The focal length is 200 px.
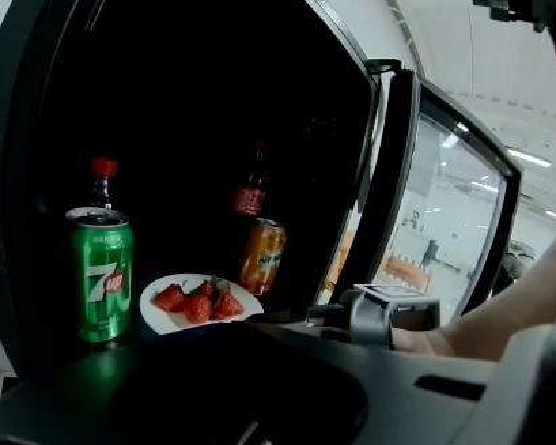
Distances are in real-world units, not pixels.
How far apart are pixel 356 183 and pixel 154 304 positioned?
30.3cm

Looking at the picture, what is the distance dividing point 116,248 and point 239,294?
19.0 cm

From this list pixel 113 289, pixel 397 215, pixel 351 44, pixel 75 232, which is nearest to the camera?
pixel 75 232

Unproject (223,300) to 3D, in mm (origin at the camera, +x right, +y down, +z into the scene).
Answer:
(-61, 91, 224)

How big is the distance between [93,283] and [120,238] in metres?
0.042

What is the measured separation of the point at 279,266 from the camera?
0.346 metres

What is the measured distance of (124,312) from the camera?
0.146 m

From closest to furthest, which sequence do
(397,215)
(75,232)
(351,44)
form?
1. (75,232)
2. (351,44)
3. (397,215)

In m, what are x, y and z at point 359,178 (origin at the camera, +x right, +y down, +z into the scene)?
(0.116, -0.060, 0.287)

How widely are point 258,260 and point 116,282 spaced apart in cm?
19.6

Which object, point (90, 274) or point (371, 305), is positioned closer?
point (90, 274)

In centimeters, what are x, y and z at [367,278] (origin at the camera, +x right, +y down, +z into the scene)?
(12.5, 7.6, 28.0)

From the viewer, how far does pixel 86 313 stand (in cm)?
11.2

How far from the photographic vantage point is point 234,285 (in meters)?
0.303

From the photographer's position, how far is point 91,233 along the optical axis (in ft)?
0.349

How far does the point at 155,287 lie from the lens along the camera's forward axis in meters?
0.219

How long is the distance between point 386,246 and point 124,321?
0.326 m

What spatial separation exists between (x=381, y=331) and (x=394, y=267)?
6.205ft

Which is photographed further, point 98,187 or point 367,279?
point 367,279

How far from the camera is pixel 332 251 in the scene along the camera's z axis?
0.302 m

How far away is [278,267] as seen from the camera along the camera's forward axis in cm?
34.7

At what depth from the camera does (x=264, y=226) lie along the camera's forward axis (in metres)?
0.294

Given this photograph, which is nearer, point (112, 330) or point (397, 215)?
point (112, 330)
